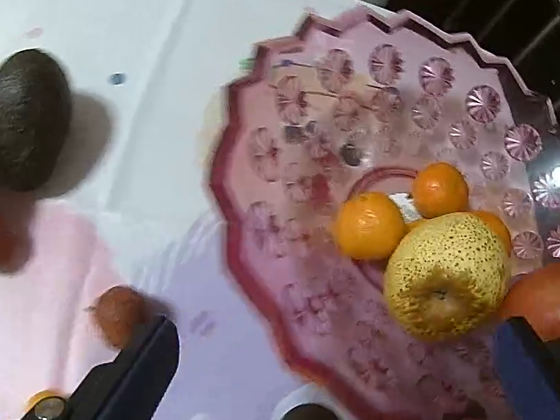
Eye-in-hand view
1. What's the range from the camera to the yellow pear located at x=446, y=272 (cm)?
20.1
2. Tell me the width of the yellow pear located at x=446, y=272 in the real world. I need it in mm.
67
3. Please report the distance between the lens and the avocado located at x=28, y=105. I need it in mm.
184
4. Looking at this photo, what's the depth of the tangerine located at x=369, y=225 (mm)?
236
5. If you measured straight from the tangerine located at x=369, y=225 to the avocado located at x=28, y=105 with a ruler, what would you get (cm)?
20.1
